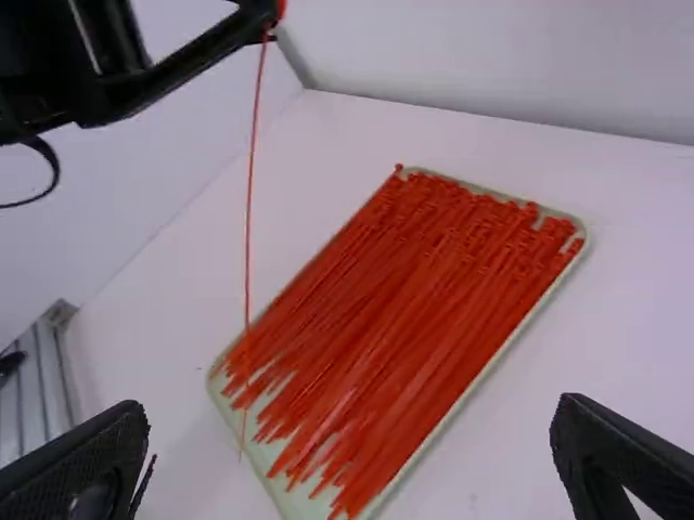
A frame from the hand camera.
The nearer to the camera, of the surface at x=108, y=140 and the surface at x=291, y=90, is the surface at x=108, y=140.
The camera is separated from the surface at x=299, y=100 by 0.86m.
By my estimate, the surface at x=74, y=360 is 0.67m from the camera.
The vector from the surface at x=131, y=82 to the surface at x=291, y=90 has a length of 0.77m.
The picture puts the surface at x=295, y=129 at a depth of 0.80m.
